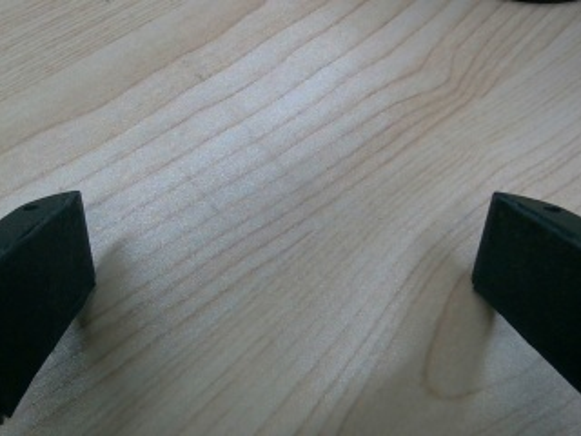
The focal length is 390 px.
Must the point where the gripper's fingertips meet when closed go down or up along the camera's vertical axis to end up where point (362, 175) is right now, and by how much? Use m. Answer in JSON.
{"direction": "up", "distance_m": 0.018}

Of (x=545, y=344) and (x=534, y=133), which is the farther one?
(x=534, y=133)

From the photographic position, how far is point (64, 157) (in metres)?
0.101

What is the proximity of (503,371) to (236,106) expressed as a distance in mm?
94

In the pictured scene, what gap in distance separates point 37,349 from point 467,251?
0.097m

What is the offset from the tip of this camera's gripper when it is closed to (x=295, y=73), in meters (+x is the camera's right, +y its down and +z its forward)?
(0.002, -0.050, 0.006)

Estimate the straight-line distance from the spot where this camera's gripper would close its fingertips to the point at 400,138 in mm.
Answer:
42

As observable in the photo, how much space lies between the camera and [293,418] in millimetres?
84

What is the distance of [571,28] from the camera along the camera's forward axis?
13.7 centimetres

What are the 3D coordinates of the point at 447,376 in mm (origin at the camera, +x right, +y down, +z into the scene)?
(35, 35, 90)

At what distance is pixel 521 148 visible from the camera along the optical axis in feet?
0.382

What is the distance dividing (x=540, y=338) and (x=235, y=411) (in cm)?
6.0

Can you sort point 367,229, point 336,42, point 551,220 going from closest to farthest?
point 551,220, point 367,229, point 336,42

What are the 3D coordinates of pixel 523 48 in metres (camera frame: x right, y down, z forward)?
(0.074, -0.054, 0.132)

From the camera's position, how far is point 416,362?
9.1 cm

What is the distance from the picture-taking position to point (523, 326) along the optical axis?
0.253 ft

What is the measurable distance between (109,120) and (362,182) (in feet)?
0.236

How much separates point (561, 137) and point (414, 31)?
5.3 centimetres

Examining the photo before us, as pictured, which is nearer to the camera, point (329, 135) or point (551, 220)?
point (551, 220)

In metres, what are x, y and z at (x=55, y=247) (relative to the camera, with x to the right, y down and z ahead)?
(-0.043, 0.005, 0.067)

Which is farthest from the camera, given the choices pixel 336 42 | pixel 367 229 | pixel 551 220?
pixel 336 42

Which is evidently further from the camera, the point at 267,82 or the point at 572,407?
the point at 267,82

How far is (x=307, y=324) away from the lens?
91mm

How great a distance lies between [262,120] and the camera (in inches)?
4.37

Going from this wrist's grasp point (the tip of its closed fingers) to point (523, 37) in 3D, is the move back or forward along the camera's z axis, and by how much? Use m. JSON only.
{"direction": "forward", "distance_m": 0.021}

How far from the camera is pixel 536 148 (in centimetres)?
11.7
